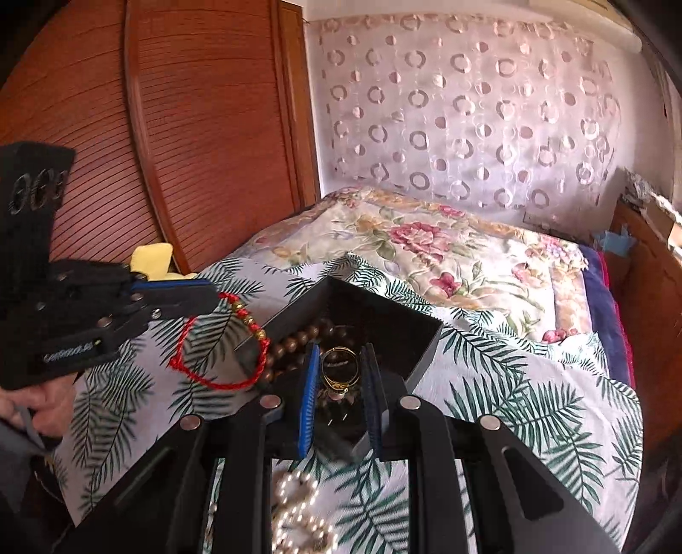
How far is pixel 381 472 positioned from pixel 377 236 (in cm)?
95.1

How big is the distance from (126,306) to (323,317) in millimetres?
201

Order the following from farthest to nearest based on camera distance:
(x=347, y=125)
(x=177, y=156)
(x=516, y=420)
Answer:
1. (x=347, y=125)
2. (x=177, y=156)
3. (x=516, y=420)

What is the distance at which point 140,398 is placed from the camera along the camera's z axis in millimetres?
222

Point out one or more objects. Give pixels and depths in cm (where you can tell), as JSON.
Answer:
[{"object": "red cord bracelet", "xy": [222, 341]}, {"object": "gold ring", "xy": [339, 369]}, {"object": "black box", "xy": [397, 337], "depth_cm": 24.1}, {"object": "leaf-print cloth", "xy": [533, 405], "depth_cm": 18.1}]

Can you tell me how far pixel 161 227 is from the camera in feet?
2.409

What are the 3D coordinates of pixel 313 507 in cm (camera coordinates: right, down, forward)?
(-2.0, 16.6, 14.6)

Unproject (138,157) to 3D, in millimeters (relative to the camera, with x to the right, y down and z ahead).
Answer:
(-661, -427, 590)

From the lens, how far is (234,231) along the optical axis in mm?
1043

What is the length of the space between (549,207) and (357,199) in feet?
4.706

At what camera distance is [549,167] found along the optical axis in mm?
1225

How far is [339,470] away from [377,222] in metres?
1.073

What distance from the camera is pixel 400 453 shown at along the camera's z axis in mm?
66

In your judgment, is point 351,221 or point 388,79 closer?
point 351,221

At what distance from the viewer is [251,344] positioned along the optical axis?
0.216 metres

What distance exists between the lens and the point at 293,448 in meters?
0.066

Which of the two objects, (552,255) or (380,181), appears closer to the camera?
(552,255)

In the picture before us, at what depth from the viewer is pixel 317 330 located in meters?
0.259
